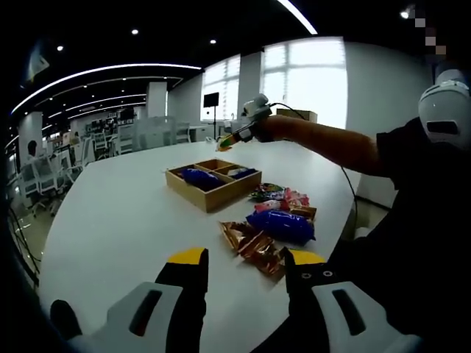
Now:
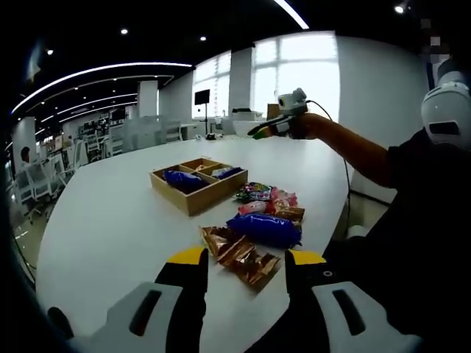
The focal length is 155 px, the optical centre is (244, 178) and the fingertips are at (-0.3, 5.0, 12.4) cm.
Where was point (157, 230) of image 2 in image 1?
[174, 225]
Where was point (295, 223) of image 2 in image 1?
[308, 221]
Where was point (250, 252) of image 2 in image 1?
[269, 245]
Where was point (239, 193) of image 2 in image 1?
[254, 193]
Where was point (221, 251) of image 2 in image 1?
[242, 244]
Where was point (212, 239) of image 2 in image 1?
[232, 233]
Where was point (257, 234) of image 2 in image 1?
[275, 230]
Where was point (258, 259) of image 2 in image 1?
[276, 252]
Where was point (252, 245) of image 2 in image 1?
[270, 239]
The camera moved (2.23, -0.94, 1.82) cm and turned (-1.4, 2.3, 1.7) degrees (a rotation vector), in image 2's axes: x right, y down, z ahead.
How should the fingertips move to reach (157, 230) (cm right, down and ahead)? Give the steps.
Match in image 1: (174, 225)
Lens distortion: too large to triangulate
Estimated depth ≈ 24.3 cm
Right of the camera ≈ -16.2 cm
Down from the camera ≈ 9.7 cm
From the fingertips = (right, down, depth) − fingertips = (-16.2, 9.7, 24.3) − (-0.3, 5.0, 12.4) = (-15.9, 4.7, 11.9) cm
Between the fingers? no
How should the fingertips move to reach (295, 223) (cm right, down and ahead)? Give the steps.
Match in image 1: (308, 221)
Lens distortion: small
With the camera's turn undone = (308, 221) rotated by (1.4, -2.3, -1.7) degrees = (302, 215)
Parallax in y = 215 − 223 = -8 px, too small to triangulate
Estimated depth ≈ 26.6 cm
Right of the camera ≈ 9.5 cm
Down from the camera ≈ 8.4 cm
From the fingertips = (right, down, depth) − fingertips = (9.5, 8.4, 26.6) − (-0.3, 5.0, 12.4) = (9.8, 3.4, 14.2) cm
Between the fingers? no
